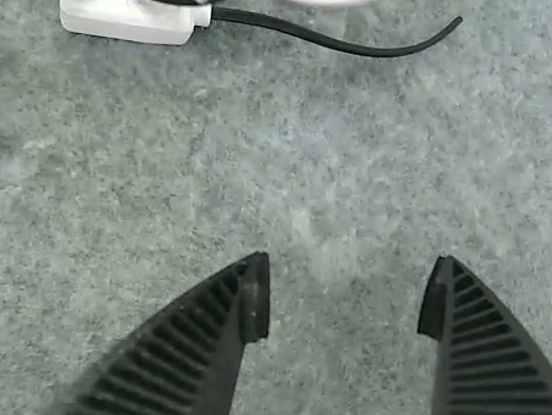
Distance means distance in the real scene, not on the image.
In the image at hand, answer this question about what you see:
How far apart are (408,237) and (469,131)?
62 mm

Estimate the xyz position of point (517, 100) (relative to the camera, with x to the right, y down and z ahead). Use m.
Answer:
(0.122, -0.054, 0.270)

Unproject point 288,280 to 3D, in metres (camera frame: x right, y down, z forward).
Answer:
(0.005, 0.031, 0.234)

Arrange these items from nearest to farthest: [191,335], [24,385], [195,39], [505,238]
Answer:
[191,335], [24,385], [195,39], [505,238]

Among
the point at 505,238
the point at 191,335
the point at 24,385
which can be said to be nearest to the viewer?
the point at 191,335

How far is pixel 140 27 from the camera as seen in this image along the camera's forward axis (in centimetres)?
21.2

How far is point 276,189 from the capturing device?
0.236 metres

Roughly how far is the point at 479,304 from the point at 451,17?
197 millimetres

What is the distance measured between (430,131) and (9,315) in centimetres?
19.2

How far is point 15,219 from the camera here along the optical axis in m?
0.211

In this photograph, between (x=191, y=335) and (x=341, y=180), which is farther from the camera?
(x=341, y=180)

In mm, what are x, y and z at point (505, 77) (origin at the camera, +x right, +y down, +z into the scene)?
(116, -66, 270)

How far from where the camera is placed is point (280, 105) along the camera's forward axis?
239 millimetres

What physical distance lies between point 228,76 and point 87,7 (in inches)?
2.36

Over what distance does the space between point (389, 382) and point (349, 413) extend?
22 mm

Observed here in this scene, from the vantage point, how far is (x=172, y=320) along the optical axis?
0.356ft

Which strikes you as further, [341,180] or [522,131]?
[522,131]

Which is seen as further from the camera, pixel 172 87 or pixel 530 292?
pixel 530 292

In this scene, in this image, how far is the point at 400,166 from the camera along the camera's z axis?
0.251 m

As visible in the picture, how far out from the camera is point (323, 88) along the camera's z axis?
245 millimetres

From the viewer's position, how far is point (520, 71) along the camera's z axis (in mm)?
272

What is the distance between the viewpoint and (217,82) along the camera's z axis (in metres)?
0.233

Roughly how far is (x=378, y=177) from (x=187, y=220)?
3.45 inches
